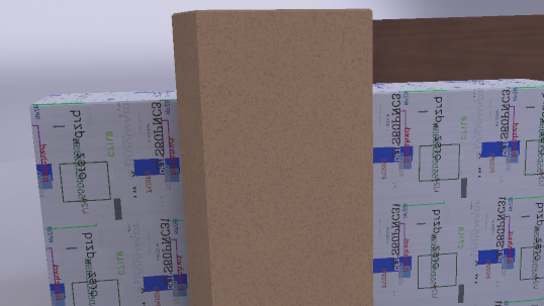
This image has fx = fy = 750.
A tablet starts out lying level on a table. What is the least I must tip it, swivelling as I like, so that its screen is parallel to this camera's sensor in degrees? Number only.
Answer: 81
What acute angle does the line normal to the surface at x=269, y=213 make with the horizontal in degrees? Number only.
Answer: 0
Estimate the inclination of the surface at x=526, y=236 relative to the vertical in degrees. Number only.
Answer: 0
